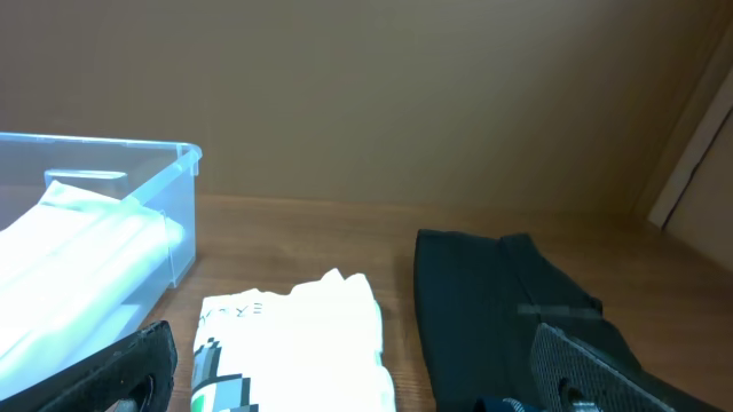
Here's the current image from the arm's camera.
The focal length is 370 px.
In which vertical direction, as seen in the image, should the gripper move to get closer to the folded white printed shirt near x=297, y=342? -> down
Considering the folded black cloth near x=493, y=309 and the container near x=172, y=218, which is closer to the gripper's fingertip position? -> the folded black cloth
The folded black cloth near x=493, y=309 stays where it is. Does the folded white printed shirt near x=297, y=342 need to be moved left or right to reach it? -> right
